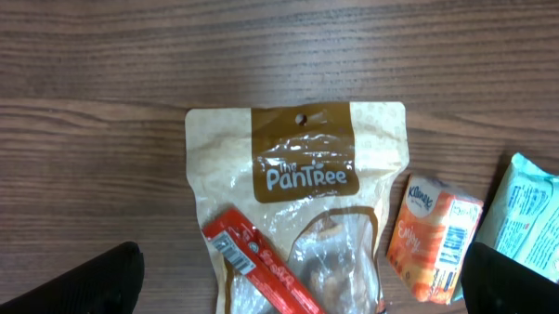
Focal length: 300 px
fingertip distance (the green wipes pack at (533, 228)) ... 9.0 inches
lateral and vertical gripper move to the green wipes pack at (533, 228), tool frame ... Right by 7.2 inches; down by 3.2 inches
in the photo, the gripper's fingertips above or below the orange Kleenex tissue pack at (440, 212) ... Below
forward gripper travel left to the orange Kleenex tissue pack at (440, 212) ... 3.3 inches
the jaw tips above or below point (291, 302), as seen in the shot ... Above
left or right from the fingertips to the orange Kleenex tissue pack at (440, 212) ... Right
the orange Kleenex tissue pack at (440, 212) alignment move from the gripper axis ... Right by 3.5 inches; down by 1.8 inches
